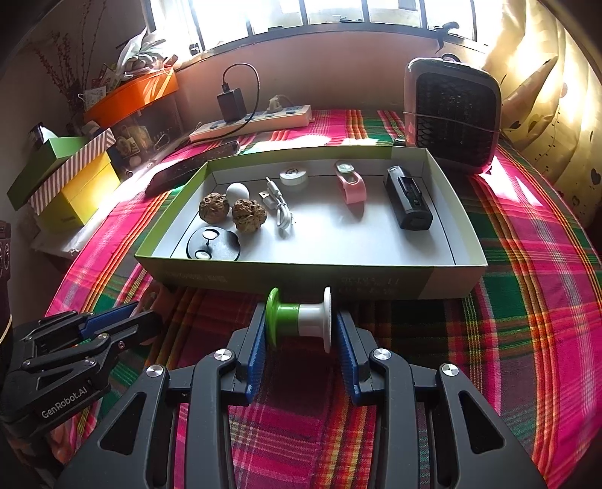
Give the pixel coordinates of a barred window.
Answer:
(338, 14)

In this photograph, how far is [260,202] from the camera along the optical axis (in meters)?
0.221

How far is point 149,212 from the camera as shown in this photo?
263 millimetres

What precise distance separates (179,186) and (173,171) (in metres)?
0.049

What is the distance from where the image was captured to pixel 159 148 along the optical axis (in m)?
0.477

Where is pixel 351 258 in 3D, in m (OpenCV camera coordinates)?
(0.037, 0.004, 0.160)

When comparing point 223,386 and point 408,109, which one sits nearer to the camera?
point 223,386

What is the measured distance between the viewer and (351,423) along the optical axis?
0.301 ft

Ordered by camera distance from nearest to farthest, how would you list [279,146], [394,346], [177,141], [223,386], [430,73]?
1. [223,386]
2. [394,346]
3. [430,73]
4. [279,146]
5. [177,141]

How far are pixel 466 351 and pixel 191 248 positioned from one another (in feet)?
0.640

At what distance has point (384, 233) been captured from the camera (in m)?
0.171

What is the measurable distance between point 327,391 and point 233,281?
8.6 cm

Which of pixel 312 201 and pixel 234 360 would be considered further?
pixel 312 201

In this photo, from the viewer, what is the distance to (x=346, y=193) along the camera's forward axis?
0.615ft

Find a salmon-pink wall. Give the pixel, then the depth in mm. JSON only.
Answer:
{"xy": [338, 82], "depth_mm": 422}

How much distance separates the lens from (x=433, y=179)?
18.0 centimetres

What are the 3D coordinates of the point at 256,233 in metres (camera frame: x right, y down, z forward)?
(-0.035, -0.016, 0.192)

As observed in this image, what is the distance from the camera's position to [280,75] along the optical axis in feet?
1.423

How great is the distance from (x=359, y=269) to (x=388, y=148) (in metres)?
0.148
